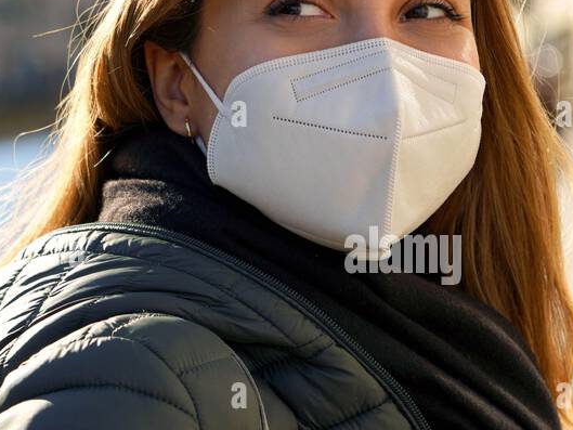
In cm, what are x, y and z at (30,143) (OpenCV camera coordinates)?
(-623, -173, 3899)

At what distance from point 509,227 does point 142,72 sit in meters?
0.50

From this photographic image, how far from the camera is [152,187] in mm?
1587

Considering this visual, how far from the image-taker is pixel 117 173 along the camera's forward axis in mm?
1740

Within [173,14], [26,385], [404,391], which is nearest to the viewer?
[26,385]

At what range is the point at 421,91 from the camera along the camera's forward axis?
175cm

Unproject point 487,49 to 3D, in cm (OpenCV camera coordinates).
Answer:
(25, -21, 195)

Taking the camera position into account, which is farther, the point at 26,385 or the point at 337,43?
the point at 337,43

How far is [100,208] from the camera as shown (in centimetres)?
182

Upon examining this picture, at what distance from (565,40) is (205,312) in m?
52.4

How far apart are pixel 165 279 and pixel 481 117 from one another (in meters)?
0.71

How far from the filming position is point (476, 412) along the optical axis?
1.53m

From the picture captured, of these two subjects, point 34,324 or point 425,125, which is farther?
point 425,125

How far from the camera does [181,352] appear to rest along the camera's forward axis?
1.27 m

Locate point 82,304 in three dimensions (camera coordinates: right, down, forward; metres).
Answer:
(-0.17, 0.07, 1.30)

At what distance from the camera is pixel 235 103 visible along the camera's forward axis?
1.68 metres

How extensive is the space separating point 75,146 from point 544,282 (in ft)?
2.01

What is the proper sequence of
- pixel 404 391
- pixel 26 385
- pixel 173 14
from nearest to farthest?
pixel 26 385
pixel 404 391
pixel 173 14

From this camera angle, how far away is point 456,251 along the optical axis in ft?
6.35

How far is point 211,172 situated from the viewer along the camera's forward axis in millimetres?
1646

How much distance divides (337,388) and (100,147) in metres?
0.57

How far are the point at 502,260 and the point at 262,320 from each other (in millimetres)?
659
